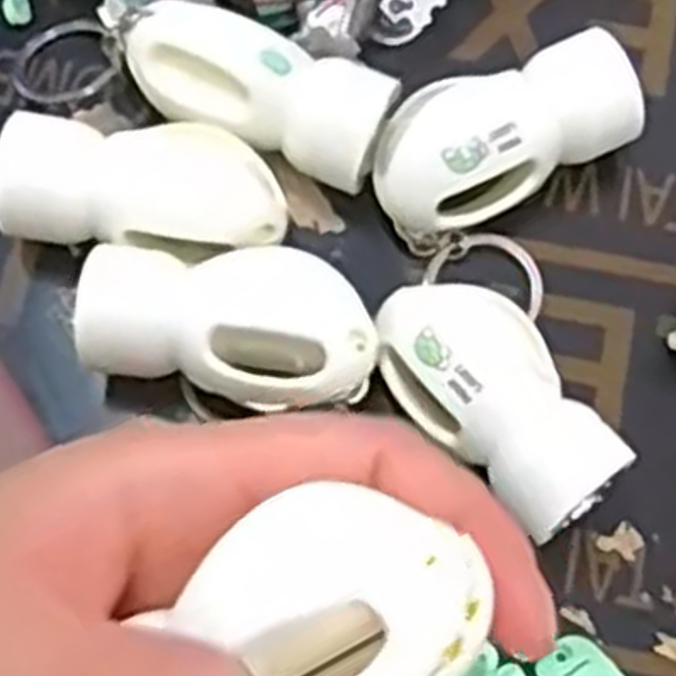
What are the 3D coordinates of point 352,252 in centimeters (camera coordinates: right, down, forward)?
(0.4, -2.2, 31.4)

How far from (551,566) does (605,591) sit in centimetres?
1.4

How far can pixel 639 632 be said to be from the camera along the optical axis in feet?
0.913

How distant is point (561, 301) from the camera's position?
12.09 inches

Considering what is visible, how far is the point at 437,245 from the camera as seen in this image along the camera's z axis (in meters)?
0.310

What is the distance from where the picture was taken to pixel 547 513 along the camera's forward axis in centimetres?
26.4

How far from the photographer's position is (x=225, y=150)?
0.976 ft

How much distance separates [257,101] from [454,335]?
7.5 centimetres

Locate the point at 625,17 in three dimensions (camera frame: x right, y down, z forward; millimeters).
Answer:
(79, -87, 337)

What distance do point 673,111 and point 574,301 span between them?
6.1 cm

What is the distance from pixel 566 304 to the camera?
307mm

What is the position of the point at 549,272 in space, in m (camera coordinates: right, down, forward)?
(0.054, -0.016, 0.310)

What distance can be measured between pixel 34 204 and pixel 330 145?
7.2 cm

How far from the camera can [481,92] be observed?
0.296m

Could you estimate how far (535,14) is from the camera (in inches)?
13.23

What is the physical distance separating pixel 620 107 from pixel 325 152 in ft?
0.241

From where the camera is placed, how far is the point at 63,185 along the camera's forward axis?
292mm
